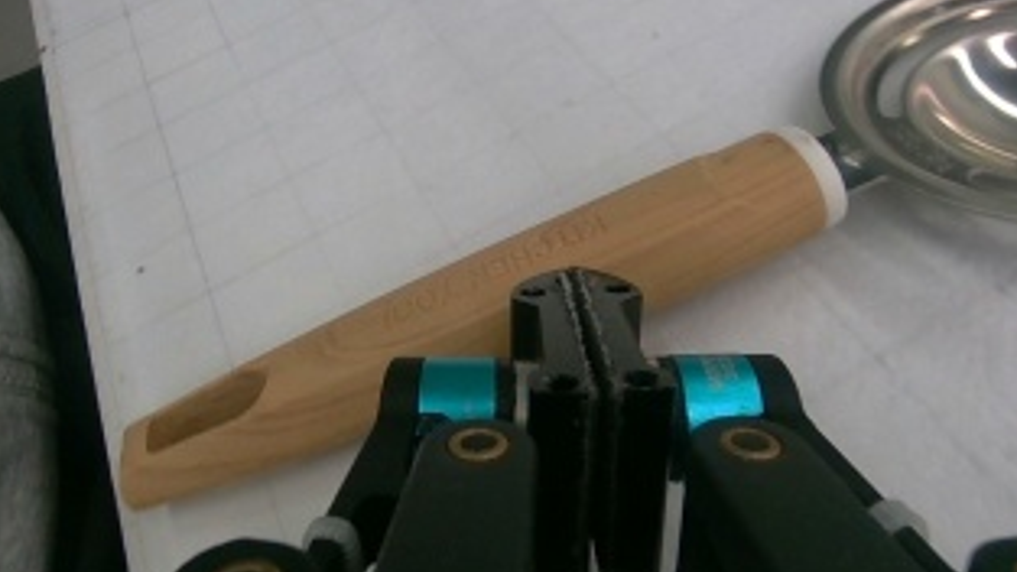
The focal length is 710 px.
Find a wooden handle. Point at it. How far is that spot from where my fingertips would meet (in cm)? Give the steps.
Where the fingertips would meet: at (552, 346), depth: about 11.2 cm
Wooden handle: at (492, 307), depth: about 10.1 cm
Ahead = object depth - fingertip depth = 10.1 - 11.2 = -1.1 cm
Right of the fingertips: about -0.9 cm
Down from the fingertips: about -0.6 cm
Straight-line distance = sqrt(ahead^2 + right^2 + down^2) = sqrt((-1.1)^2 + (-0.9)^2 + (-0.6)^2) = 1.5 cm
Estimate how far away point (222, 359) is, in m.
0.133
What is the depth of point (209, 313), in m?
0.140
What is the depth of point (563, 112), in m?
0.149
